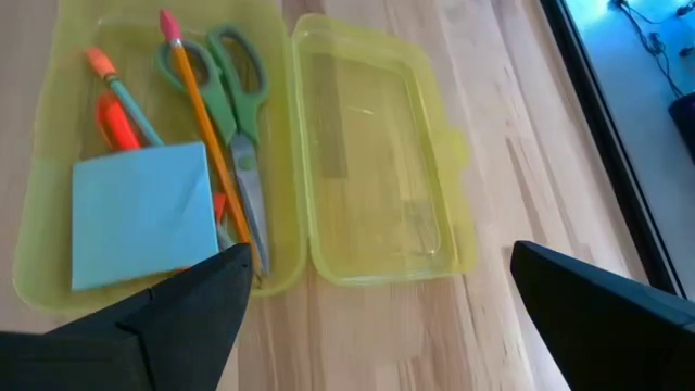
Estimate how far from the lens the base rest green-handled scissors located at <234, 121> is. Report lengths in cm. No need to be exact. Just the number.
25
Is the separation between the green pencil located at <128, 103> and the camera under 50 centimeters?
yes
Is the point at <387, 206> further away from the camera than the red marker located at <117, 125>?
yes
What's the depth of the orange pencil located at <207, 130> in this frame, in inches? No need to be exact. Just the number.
9
